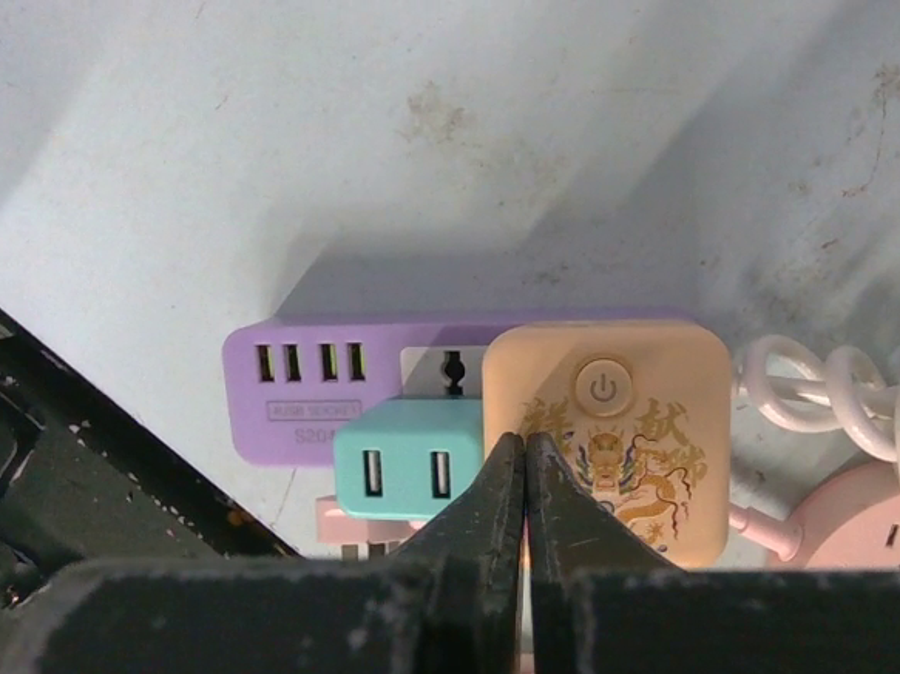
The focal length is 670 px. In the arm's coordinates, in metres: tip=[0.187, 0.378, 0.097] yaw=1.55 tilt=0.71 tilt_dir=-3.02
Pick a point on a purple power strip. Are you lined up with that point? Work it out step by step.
Purple power strip: pixel (292, 407)
Going straight down, the gripper lands at: (559, 373)
Error right in the picture ≈ -0.086 m
Error up in the picture ≈ -0.007 m
Picture right, in the arm's axes = (cos(yaw), sin(yaw)) = (cos(1.55), sin(1.55)) = (0.021, 1.000)
Picture up, in the arm's axes = (-sin(yaw), cos(yaw)) = (-1.000, 0.021)
Move = error right * picture right + error up * picture up = -0.086 * (0.021, 1.000) + (-0.007) * (-1.000, 0.021) = (0.005, -0.086) m
New position = tip + move = (0.187, 0.378) + (0.005, -0.086) = (0.192, 0.292) m
Length of the move = sqrt(0.005^2 + (-0.086)^2) = 0.086 m
Lined up (within 0.02 m)? 0.086 >= 0.02, so no
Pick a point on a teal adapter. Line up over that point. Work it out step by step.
Teal adapter: pixel (409, 448)
Going straight down, the gripper lands at: (559, 373)
Error right in the picture ≈ -0.031 m
Error up in the picture ≈ -0.005 m
Picture right, in the arm's axes = (cos(yaw), sin(yaw)) = (cos(1.55), sin(1.55)) = (0.021, 1.000)
Picture up, in the arm's axes = (-sin(yaw), cos(yaw)) = (-1.000, 0.021)
Move = error right * picture right + error up * picture up = -0.031 * (0.021, 1.000) + (-0.005) * (-1.000, 0.021) = (0.004, -0.031) m
New position = tip + move = (0.187, 0.378) + (0.004, -0.031) = (0.191, 0.347) m
Length of the move = sqrt(0.004^2 + (-0.031)^2) = 0.031 m
Lined up before the move (within 0.02 m)? 0.031 >= 0.02, so no
